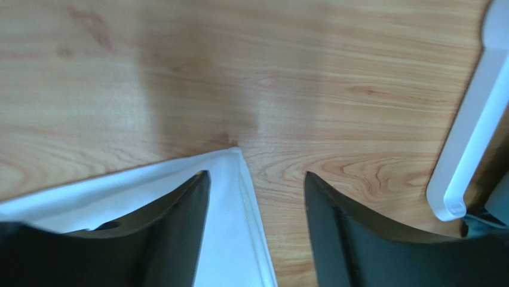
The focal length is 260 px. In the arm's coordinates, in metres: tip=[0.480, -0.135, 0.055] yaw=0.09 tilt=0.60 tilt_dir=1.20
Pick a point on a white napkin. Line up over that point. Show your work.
White napkin: pixel (71, 207)
Spot straight below the gripper: (239, 150)
Offset right in the picture ~ -0.114 m
Offset up in the picture ~ -0.029 m
Picture right, in the arm's axes = (cos(yaw), sin(yaw)) = (cos(0.09), sin(0.09)) = (0.996, 0.090)
Picture up, in the arm's axes = (-sin(yaw), cos(yaw)) = (-0.090, 0.996)
Move = offset right * picture right + offset up * picture up = -0.114 * (0.996, 0.090) + (-0.029) * (-0.090, 0.996) = (-0.111, -0.039) m
Goal = tip + move = (0.480, -0.135) + (-0.111, -0.039) = (0.369, -0.174) m
Length of the move = sqrt((-0.111)**2 + (-0.039)**2) = 0.118 m
Lined up already (within 0.02 m)? 0.118 >= 0.02, so no
